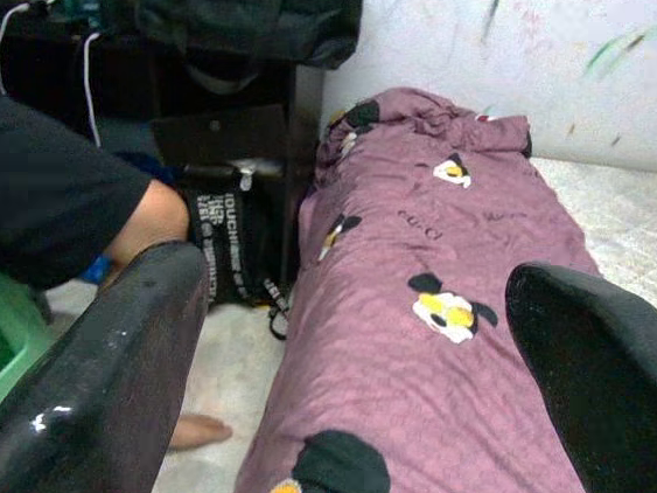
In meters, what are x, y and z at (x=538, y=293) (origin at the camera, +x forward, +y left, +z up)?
(0.090, -0.040, -0.009)

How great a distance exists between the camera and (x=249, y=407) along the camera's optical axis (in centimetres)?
99.1

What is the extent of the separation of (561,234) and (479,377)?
42.1cm

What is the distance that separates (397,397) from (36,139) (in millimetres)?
543

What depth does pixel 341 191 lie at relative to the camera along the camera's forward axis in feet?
3.288

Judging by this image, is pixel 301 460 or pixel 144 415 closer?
pixel 144 415

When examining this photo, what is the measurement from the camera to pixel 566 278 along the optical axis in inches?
3.30

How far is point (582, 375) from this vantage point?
0.249ft

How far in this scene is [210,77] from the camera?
0.869m

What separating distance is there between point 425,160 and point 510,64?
0.383 meters

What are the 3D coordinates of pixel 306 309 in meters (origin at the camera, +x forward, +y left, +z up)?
(0.757, 0.036, -0.100)

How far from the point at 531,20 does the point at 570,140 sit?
0.325 metres

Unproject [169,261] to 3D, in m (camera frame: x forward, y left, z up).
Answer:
(0.087, 0.029, -0.003)

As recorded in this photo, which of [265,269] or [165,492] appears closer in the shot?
[165,492]

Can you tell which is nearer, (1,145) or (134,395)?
(134,395)

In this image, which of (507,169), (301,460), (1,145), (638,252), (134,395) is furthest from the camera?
(507,169)

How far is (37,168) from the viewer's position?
589 mm

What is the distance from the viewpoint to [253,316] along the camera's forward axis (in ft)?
3.996

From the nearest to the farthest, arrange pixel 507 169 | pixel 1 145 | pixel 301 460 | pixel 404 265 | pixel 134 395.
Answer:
1. pixel 134 395
2. pixel 301 460
3. pixel 1 145
4. pixel 404 265
5. pixel 507 169

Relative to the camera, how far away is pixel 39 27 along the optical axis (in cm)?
88.7

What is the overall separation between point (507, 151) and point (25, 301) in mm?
1026

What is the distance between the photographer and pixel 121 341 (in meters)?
0.064

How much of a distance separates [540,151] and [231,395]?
0.995 metres
